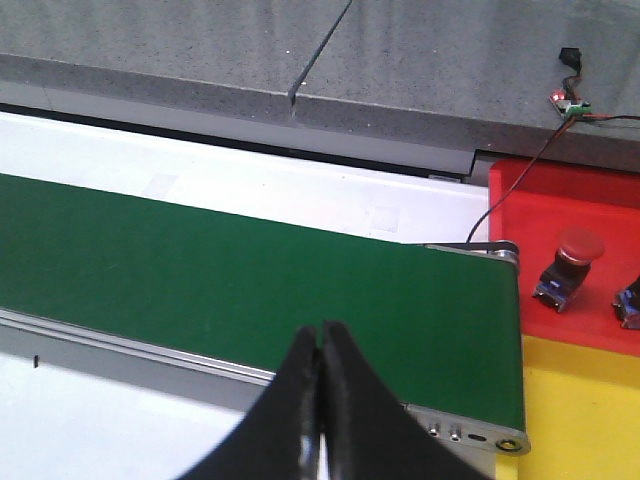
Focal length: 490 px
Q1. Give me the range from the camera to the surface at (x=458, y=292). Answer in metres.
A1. 0.396

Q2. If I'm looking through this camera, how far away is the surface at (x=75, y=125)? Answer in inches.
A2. 27.3

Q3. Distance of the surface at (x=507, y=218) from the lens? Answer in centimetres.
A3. 56.2

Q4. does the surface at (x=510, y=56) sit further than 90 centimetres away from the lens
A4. nope

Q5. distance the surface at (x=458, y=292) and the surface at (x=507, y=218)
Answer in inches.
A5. 8.1

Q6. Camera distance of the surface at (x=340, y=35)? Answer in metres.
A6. 0.698

